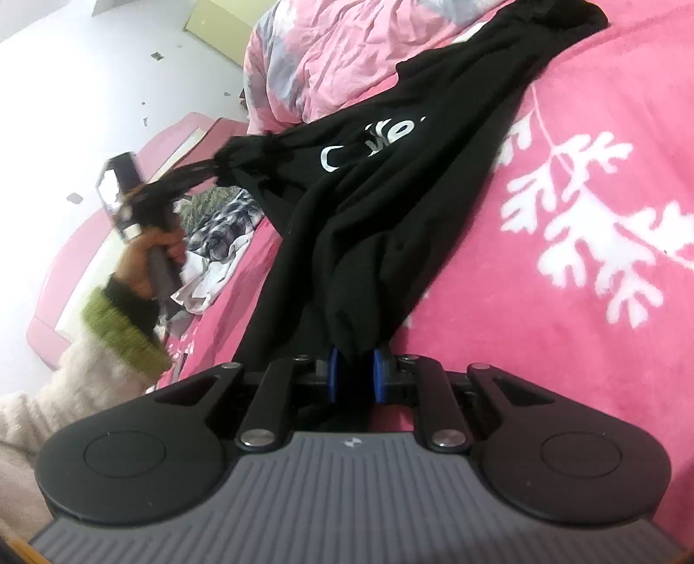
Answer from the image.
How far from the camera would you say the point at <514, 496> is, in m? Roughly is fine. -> 0.04 metres
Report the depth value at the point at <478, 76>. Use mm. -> 201 millimetres
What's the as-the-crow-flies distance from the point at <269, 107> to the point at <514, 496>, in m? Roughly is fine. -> 1.20 metres
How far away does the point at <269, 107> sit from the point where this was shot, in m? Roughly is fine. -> 1.03 metres
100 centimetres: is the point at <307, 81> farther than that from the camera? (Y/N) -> N
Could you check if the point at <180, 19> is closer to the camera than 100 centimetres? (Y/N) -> N
